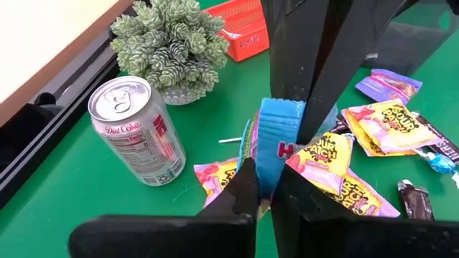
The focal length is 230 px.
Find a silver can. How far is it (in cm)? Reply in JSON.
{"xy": [137, 129], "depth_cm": 19.5}
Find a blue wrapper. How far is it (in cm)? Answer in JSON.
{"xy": [265, 168], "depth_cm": 8.3}
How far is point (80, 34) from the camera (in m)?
0.46
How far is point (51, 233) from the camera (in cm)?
25.6
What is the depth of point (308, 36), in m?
0.07
